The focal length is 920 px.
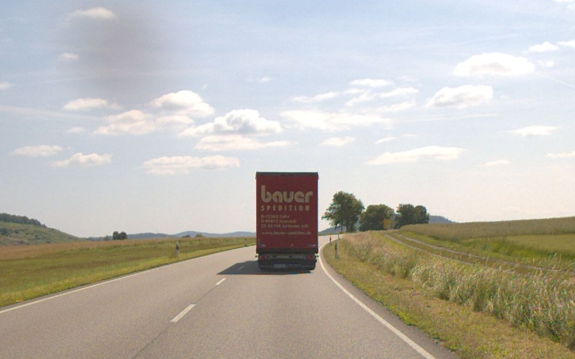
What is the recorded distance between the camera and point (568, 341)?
44.2 ft

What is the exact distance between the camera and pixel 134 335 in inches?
542

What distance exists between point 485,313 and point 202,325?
606 centimetres

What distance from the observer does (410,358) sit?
1159 centimetres

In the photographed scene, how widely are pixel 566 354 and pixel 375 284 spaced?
16.6m

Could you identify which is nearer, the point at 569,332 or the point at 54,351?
the point at 54,351

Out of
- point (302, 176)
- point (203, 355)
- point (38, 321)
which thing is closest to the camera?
point (203, 355)

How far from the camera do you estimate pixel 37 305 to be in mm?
20198

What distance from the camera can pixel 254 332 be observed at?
47.3ft

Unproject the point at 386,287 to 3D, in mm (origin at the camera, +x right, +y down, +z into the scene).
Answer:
(2852, 2975, 26318)

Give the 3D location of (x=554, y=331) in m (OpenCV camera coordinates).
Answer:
(4.22, 2.30, 14.43)

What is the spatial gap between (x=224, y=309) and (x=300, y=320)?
8.38 ft

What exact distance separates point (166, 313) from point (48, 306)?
3486 mm

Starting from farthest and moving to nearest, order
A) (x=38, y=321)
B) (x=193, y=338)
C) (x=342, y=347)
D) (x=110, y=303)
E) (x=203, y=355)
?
1. (x=110, y=303)
2. (x=38, y=321)
3. (x=193, y=338)
4. (x=342, y=347)
5. (x=203, y=355)

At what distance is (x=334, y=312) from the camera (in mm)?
18384

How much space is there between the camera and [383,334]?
14406 millimetres

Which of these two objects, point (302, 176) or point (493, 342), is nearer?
point (493, 342)

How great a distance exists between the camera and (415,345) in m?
13.0

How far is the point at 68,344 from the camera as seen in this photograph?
42.0 ft

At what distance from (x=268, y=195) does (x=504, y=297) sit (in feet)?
64.7

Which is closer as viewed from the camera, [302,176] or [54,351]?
[54,351]

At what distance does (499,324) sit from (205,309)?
5911 mm

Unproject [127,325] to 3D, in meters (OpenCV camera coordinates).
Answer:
(-2.69, 2.34, 15.28)
